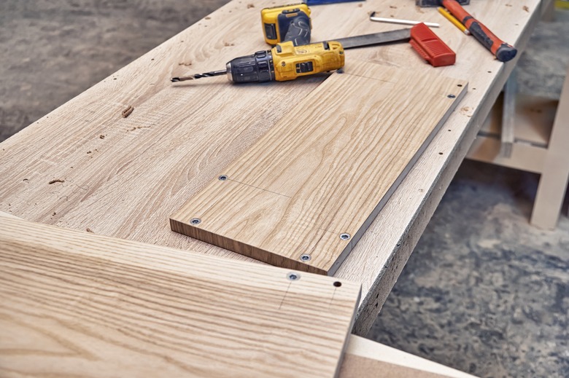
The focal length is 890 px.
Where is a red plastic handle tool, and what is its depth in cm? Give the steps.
Pixel: (431, 46)
Endpoints: (411, 28), (451, 65)
Apparent size = √((451 − 411)² + (65 − 28)²) = 54 px
Physical size ≈ 9.4 cm
Depth = focal length × physical size / apparent size = 890 × 9.4 / 54 = 154.9 cm
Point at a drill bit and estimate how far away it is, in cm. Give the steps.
Pixel: (199, 76)
Endpoints: (171, 80), (226, 71)
Apparent size = √((226 − 171)² + (80 − 71)²) = 56 px
Physical size ≈ 9.4 cm
Depth = focal length × physical size / apparent size = 890 × 9.4 / 56 = 149.4 cm
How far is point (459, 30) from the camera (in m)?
1.616
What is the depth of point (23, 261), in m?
1.088
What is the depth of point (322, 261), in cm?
109.9
